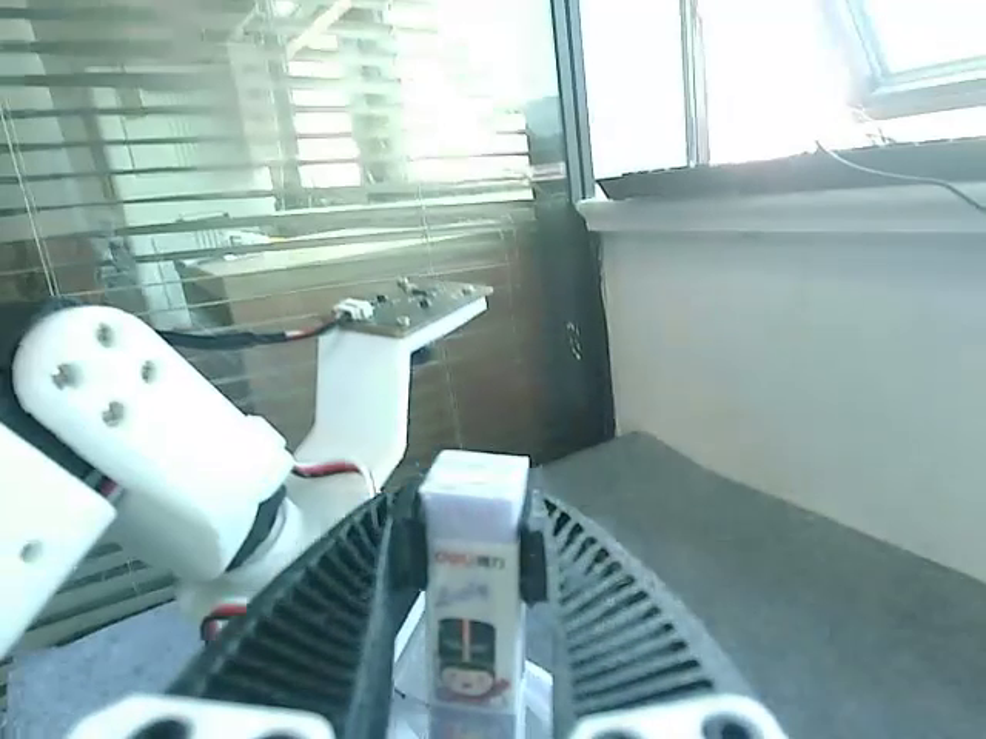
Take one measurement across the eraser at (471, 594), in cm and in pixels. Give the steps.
True size ≈ 1.6 cm
Opposite edges: (427, 594), (521, 596)
Size in pixels = √((521 - 427)² + (596 - 594)²) = 94 px
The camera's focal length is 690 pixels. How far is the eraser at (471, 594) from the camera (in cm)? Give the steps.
Distance from the camera = focal length · true size / size in pixels = 690 · 1.6 / 94 = 11.7 cm
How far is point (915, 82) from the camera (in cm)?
89.0
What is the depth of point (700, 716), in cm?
7.4
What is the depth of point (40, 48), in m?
0.55
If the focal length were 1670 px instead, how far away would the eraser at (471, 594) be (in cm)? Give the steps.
Distance from the camera = focal length · true size / size in pixels = 1670 · 1.6 / 94 = 28.4 cm
